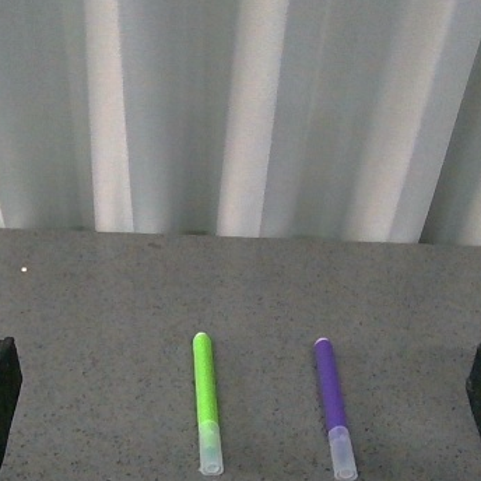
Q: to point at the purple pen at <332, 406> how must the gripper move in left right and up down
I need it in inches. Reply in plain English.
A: You'd go 4.1 inches right and 10.1 inches down.
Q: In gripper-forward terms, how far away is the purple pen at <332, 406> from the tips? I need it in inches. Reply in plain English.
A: About 9.3 inches along the axis.
